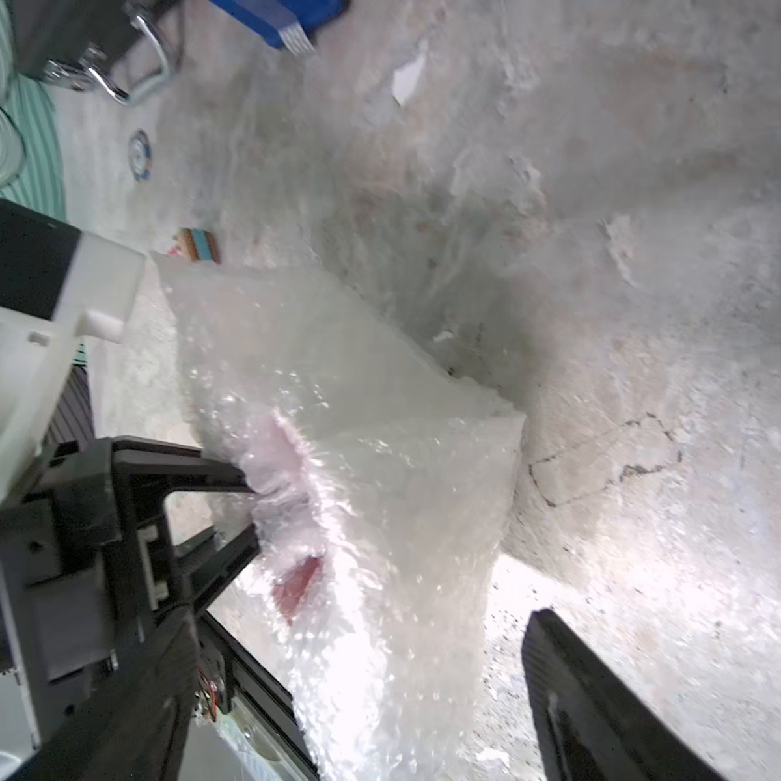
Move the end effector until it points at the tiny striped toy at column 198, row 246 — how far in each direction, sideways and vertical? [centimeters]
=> left: 11.8 cm; up: 2.9 cm
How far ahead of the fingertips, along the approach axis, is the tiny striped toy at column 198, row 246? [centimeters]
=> 27.6 cm
